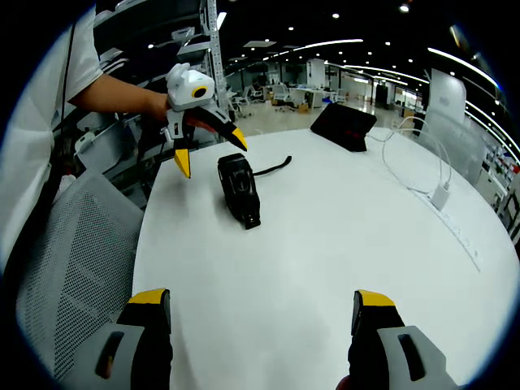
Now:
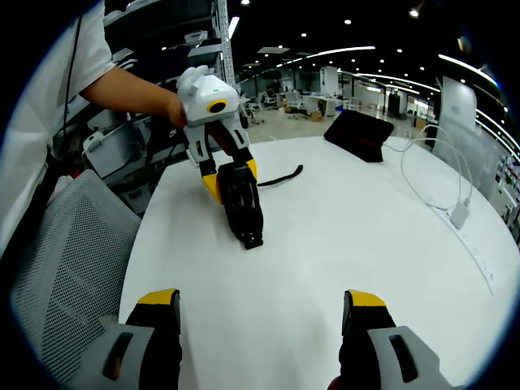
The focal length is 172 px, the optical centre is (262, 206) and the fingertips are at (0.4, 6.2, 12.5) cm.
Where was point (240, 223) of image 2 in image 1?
[240, 206]
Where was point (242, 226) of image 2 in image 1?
[242, 209]
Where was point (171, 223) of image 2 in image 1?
[174, 215]
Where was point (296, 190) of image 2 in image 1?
[286, 179]
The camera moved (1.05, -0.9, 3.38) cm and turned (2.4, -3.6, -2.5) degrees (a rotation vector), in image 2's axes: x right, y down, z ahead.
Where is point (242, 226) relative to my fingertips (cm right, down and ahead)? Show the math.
In image 1: (242, 209)
Lens distortion: too large to triangulate
Estimated depth: about 21.1 cm
Right of the camera = (x - centre x) * depth / focal length = (242 - 262) * 21.1 / 172 = -2.5 cm
Down from the camera = (y - centre y) * depth / focal length = (226 - 206) * 21.1 / 172 = 2.5 cm
From the fingertips = (right, down, depth) - fingertips = (-2.5, 2.5, 21.1) - (0.4, 6.2, 12.5) = (-2.9, -3.7, 8.6) cm
If I closed now, would that point be between the fingertips? no
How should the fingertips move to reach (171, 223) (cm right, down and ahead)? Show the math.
In image 1: (174, 215)
Lens distortion: small
Without the rotation = (174, 215) rotated by (-2.4, 3.6, 2.5) degrees = (187, 218)
Parallax in x = 187 - 171 = 16 px
Pixels from centre = 187 - 262 = -75 px
Depth = (focal length * move right - pixels from centre * move ahead) / parallax = (172 * 1.05 - (-75) * 3.38) / 16 = (180.6 - (-253.5)) / 16 = 434.1 / 16 = 27.1 cm
Right of the camera: about -15.9 cm
Down from the camera: about 3.0 cm
From the fingertips = (right, down, depth) - fingertips = (-15.9, 3.0, 27.1) - (0.4, 6.2, 12.5) = (-16.3, -3.2, 14.6) cm
If I closed now, would that point be between the fingertips? no
